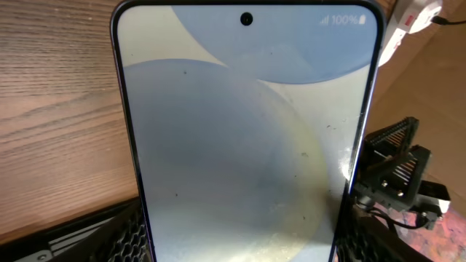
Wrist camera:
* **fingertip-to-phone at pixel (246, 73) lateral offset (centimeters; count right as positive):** +0.5
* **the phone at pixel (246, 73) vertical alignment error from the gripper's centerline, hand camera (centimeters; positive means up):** +5.6
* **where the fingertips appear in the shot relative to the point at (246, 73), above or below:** below
